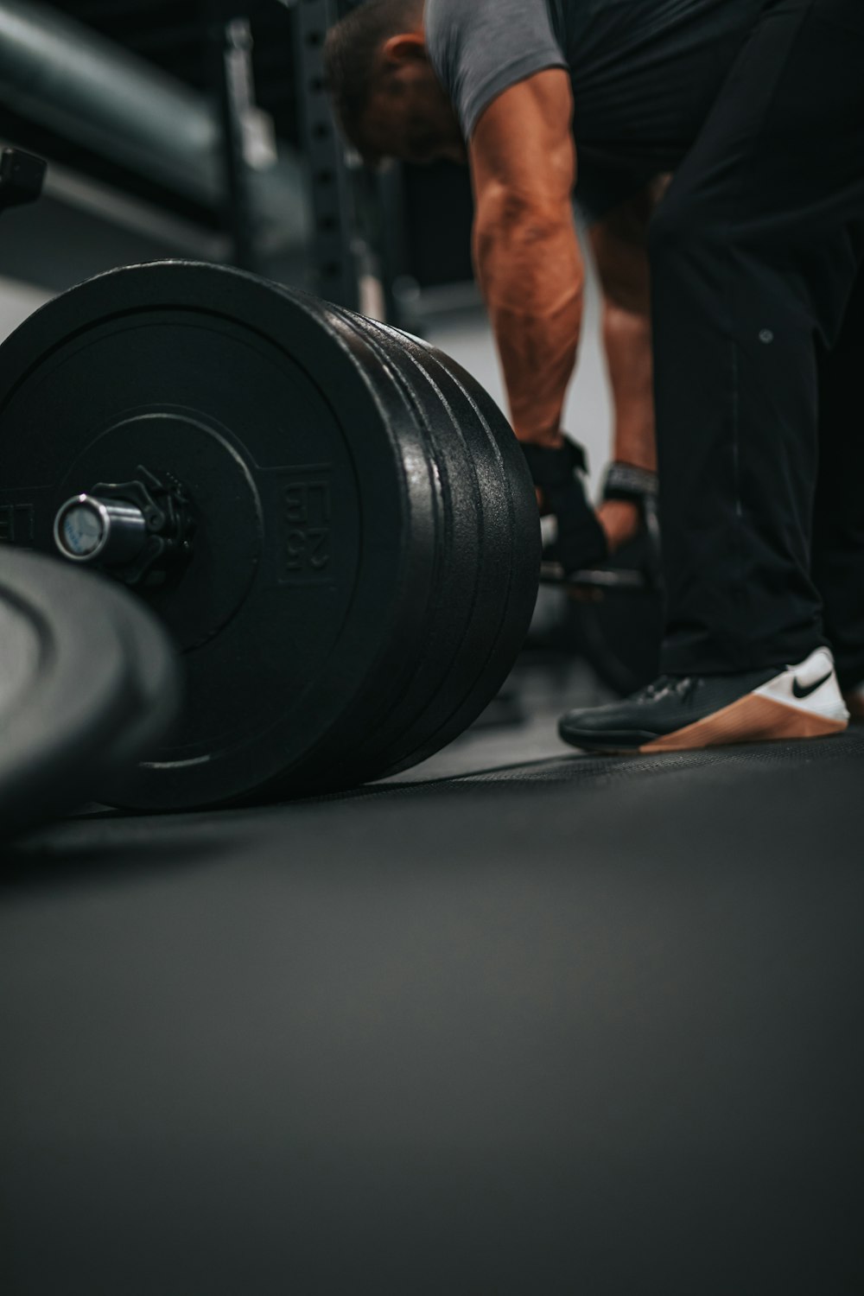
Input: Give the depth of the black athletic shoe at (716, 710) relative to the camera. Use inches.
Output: 70.9 in.
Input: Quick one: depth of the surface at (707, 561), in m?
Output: 1.826 m.
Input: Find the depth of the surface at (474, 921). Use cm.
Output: 113.3 cm.
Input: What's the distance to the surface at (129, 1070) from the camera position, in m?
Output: 1.077 m.
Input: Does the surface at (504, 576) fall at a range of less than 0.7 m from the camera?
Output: No.
